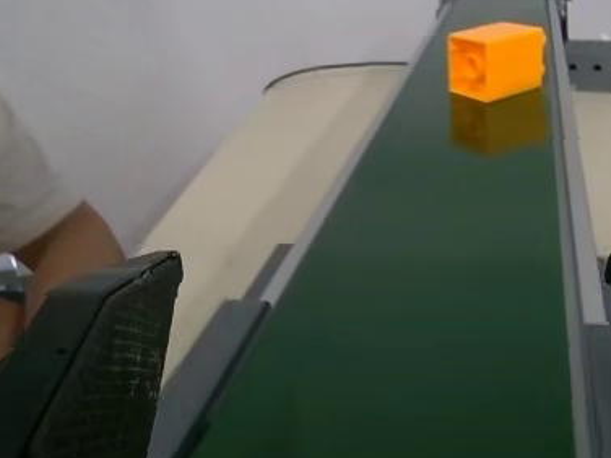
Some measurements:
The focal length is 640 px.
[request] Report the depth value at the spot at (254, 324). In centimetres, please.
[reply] 16.9cm
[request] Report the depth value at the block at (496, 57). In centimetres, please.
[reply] 30.7cm
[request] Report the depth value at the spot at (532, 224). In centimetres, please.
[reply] 20.2cm
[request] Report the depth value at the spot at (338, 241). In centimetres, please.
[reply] 20.7cm
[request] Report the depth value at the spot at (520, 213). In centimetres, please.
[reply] 21.0cm
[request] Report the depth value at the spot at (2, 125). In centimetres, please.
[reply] 62.9cm
